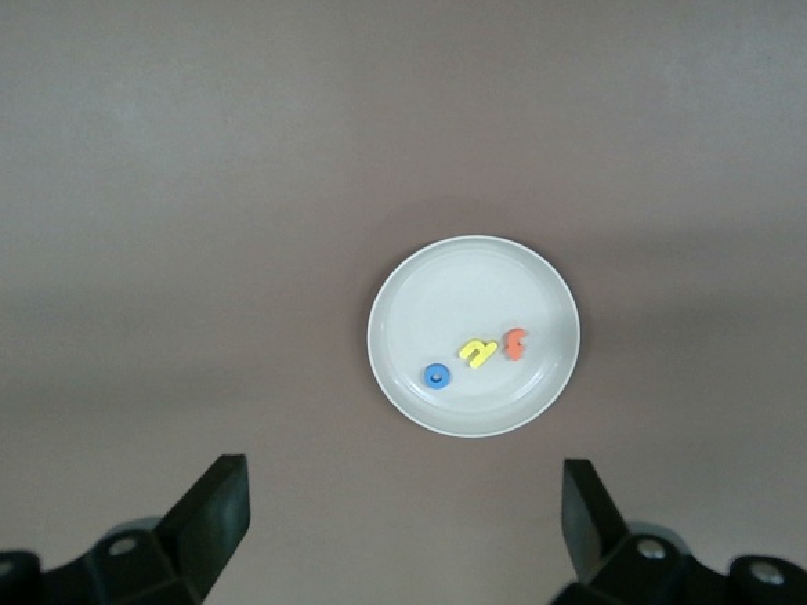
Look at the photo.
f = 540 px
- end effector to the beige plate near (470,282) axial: 34.7cm
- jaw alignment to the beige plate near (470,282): 3.8cm to the right and 1.3cm up
